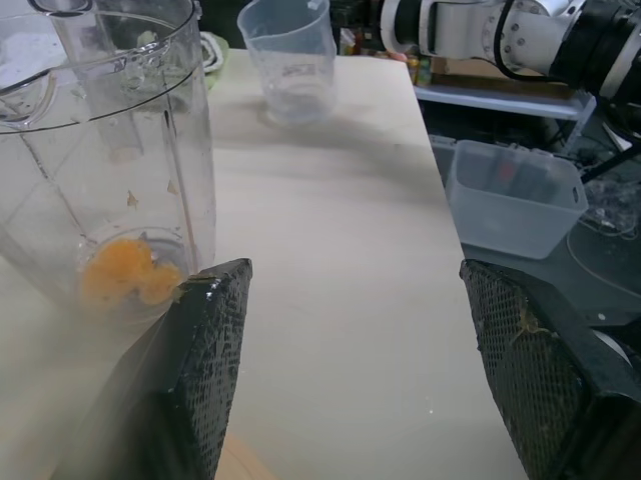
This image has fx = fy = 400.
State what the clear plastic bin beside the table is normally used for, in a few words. Storing or carrying things
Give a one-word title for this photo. Robotics
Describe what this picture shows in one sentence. Two dark, textured gripper fingers reach over a white table holding a clear pitcher-like container with orange pieces inside and an empty clear plastic cup, with part of a white and black robot arm and a clear bin in the background.
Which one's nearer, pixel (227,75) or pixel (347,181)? pixel (347,181)
